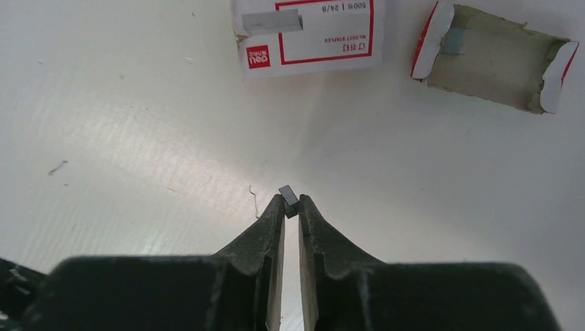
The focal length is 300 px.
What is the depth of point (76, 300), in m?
0.03
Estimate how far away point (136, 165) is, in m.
0.16
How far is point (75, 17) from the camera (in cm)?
13.7
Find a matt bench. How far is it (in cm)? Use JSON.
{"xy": [137, 125], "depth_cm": 15.5}
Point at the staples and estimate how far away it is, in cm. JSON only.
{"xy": [308, 35], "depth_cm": 13.1}
